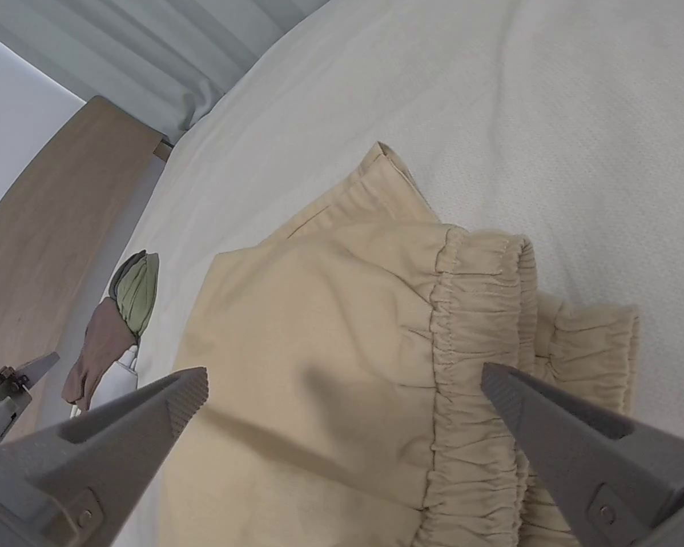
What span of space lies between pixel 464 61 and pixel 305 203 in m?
0.176

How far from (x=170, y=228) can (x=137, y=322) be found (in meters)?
0.218

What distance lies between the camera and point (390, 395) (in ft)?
0.397

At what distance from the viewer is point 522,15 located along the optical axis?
0.156m

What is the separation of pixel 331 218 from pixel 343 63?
0.964 feet

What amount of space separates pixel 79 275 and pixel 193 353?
0.939 meters

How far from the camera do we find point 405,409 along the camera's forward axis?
0.116m

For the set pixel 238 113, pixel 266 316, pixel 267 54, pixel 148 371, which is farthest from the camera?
pixel 267 54

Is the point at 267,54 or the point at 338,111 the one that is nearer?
the point at 338,111

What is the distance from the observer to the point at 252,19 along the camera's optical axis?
0.804m

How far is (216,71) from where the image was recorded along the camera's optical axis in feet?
3.181

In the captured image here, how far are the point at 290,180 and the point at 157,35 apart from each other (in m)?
1.151

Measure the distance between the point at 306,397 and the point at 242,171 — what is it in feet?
1.161

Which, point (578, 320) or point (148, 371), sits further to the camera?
point (148, 371)

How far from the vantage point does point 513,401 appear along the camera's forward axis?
0.077 m

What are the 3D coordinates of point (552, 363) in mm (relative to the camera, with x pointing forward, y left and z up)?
(95, -77, -35)

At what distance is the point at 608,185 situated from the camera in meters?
0.094

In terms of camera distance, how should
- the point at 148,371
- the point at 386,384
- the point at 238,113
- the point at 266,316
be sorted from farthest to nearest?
1. the point at 238,113
2. the point at 148,371
3. the point at 266,316
4. the point at 386,384

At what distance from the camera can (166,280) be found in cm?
44.5

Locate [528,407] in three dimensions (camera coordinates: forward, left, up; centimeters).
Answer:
(7.0, -5.0, -3.8)

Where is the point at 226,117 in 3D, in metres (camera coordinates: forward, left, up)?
(0.717, 0.326, 0.425)

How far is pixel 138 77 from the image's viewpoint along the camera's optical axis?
905 mm

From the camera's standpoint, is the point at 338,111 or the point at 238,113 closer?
the point at 338,111
